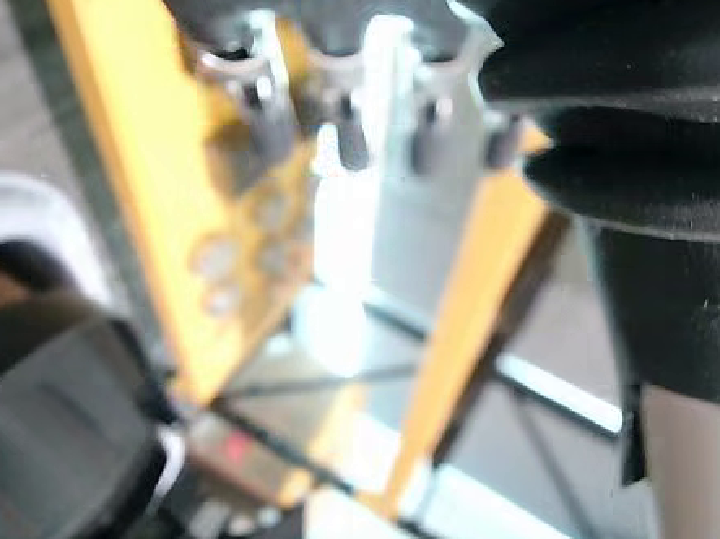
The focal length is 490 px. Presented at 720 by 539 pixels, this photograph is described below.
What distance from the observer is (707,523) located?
9.3cm

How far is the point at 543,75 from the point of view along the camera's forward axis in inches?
2.40

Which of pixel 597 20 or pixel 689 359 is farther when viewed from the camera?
pixel 689 359

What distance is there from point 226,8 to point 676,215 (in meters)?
0.081

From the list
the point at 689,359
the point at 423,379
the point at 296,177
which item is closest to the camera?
the point at 689,359

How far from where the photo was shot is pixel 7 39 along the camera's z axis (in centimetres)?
63.7

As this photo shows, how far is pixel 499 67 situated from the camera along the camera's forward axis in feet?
0.223

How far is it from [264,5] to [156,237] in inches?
28.26

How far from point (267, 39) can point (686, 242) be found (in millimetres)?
88

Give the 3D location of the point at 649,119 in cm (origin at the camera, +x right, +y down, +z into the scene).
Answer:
(3.7, -1.9, 6.1)

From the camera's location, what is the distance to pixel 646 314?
8.2cm

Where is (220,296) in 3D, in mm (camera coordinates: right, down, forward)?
(-274, 54, 973)

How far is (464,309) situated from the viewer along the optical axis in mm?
514

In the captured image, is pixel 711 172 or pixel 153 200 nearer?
pixel 711 172

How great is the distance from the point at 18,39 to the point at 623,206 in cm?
80.9

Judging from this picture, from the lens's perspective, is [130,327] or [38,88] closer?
[130,327]

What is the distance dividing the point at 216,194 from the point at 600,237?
76.8 cm

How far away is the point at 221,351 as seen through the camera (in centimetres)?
108.3

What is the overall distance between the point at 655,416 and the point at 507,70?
0.234 feet

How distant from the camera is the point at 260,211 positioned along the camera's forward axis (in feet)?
3.157

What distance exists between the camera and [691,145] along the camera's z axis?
60 millimetres

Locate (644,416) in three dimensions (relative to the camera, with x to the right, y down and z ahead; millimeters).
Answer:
(56, 29, 96)

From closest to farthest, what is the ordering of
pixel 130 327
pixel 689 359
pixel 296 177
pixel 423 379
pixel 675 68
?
pixel 675 68, pixel 689 359, pixel 130 327, pixel 423 379, pixel 296 177
